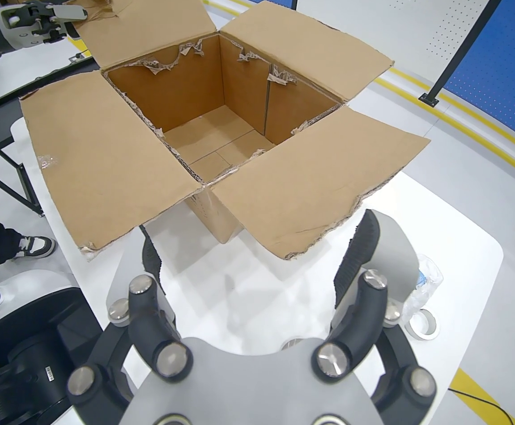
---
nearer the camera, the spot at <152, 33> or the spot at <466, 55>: spot at <152, 33>
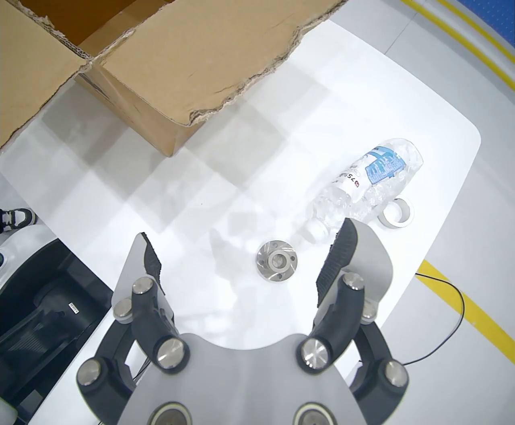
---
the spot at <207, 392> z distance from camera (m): 0.049
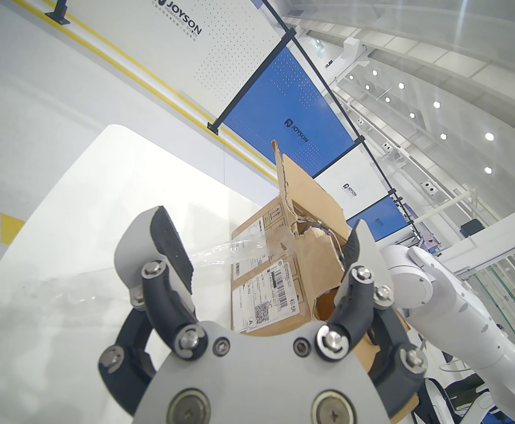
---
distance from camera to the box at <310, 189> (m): 0.491
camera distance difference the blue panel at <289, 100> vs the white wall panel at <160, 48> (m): 0.434
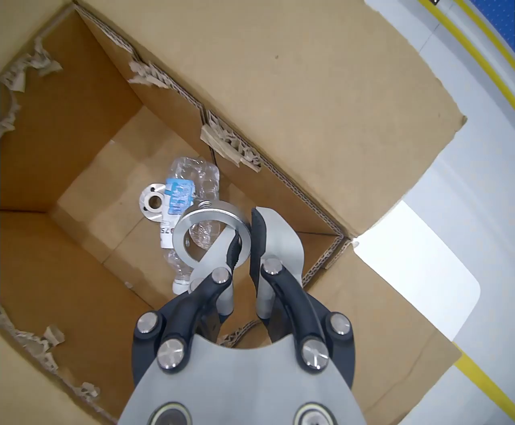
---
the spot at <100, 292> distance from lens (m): 0.232
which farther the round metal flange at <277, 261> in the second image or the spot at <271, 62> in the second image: round metal flange at <277, 261> in the second image
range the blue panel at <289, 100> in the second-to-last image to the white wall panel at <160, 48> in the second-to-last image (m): 1.243
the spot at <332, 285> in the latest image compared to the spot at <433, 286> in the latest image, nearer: spot at <332, 285> in the latest image
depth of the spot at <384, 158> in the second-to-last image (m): 5.994
